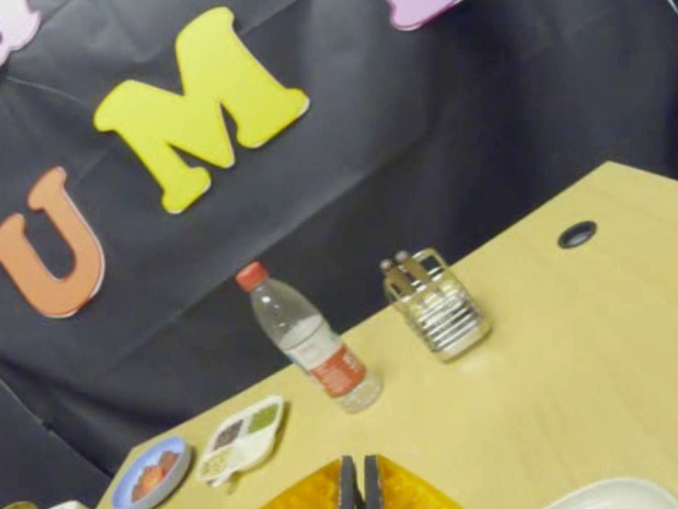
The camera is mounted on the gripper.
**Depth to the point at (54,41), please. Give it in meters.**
Approximately 0.778 meters.

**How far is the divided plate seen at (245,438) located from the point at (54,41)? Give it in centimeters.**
Approximately 99.5 centimeters.

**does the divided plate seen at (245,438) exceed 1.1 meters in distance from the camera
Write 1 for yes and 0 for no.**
0

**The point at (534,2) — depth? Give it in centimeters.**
Approximately 70.7 centimeters.

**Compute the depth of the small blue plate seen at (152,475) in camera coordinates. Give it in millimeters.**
Approximately 675 millimeters.

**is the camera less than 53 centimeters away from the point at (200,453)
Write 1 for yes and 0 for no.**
0

